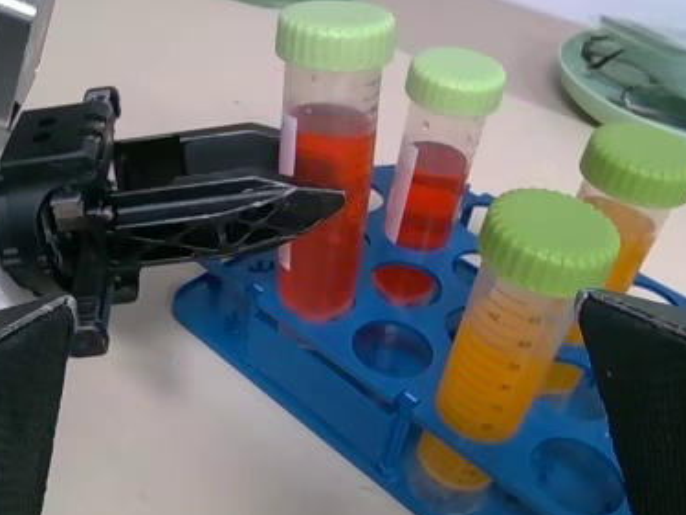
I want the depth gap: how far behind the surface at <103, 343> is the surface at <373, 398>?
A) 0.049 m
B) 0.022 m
A)

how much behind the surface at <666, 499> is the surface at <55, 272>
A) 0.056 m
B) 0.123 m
B)

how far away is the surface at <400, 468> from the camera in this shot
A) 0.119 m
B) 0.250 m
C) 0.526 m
B)

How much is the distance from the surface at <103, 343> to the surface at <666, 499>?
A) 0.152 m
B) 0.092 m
A)

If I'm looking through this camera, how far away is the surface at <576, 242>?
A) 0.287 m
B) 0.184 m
B)

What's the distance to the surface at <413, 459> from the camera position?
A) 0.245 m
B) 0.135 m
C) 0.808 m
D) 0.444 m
A)

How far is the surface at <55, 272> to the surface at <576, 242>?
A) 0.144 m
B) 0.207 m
A)

